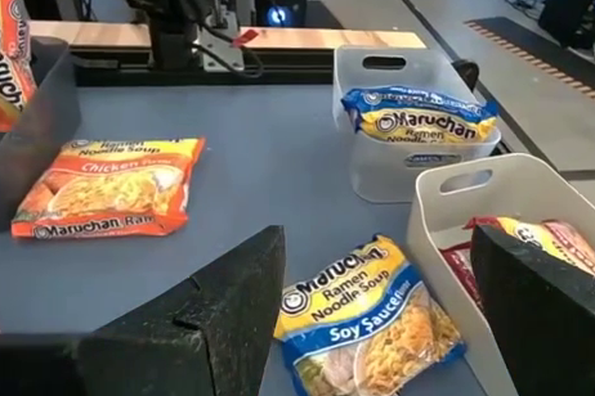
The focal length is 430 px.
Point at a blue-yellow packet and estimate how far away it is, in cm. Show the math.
Location: (365, 331)
Edges: (292, 374), (428, 293)
Span in pixels = sqrt((428 - 292)**2 + (374 - 293)**2) = 158 px
Actual span ~ 11.1 cm
Depth = focal length * actual span / span in pixels = 430 * 11.1 / 158 = 30.2 cm
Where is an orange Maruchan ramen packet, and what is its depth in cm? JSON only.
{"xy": [110, 192], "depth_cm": 33.8}
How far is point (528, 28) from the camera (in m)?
3.141
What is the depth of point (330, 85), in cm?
58.7
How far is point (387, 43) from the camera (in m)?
0.705
